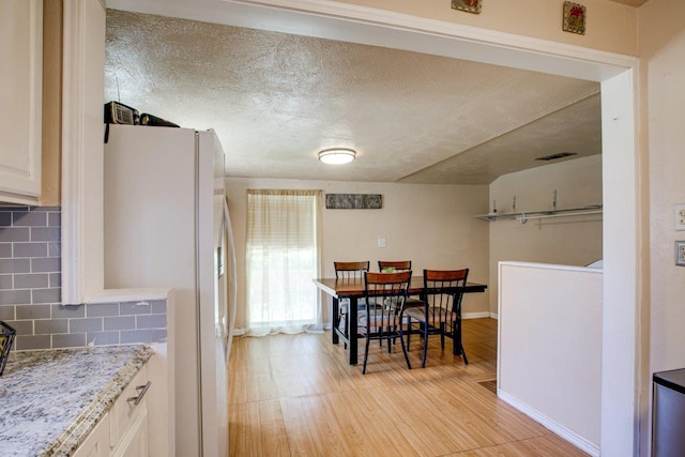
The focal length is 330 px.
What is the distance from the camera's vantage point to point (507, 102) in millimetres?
2074

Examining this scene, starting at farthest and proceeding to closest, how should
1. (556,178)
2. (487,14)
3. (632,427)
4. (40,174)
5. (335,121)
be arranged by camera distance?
(556,178)
(335,121)
(632,427)
(487,14)
(40,174)

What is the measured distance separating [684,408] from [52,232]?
207 centimetres

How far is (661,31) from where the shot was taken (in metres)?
1.45

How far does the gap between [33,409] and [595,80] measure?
7.86 feet

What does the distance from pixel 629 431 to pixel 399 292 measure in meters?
1.93

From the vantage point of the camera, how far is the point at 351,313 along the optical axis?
3320 mm

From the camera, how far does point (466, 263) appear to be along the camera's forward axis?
5.29 metres

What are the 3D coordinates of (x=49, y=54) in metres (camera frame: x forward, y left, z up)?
(1.05, 0.92, 0.55)

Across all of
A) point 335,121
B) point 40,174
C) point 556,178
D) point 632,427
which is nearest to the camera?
point 40,174

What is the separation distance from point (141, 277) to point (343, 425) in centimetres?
169

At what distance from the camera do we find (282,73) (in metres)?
1.68

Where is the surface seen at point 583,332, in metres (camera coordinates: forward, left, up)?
(1.98, -1.43, -0.61)

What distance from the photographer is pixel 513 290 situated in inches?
99.6

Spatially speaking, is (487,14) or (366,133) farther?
(366,133)

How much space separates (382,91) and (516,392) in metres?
2.36

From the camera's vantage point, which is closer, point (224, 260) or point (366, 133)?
point (224, 260)

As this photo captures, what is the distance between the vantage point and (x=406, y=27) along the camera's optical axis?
117cm

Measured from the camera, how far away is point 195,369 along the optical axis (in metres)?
1.38

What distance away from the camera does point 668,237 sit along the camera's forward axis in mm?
1438

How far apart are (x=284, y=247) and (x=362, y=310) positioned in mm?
1378

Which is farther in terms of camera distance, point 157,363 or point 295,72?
point 295,72

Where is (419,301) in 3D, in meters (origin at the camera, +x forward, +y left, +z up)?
(4.23, -0.97, -0.92)
